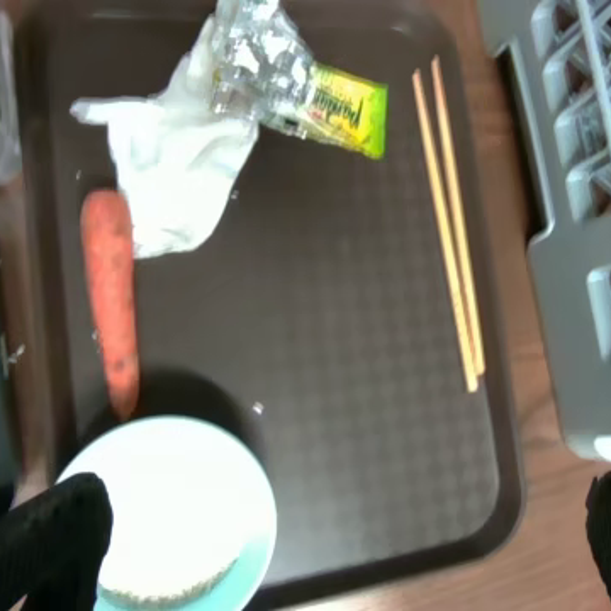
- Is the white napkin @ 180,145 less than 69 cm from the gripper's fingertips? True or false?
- True
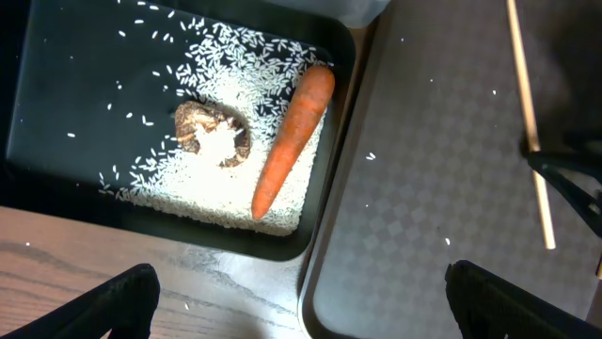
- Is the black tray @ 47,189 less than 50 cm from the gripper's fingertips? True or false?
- True
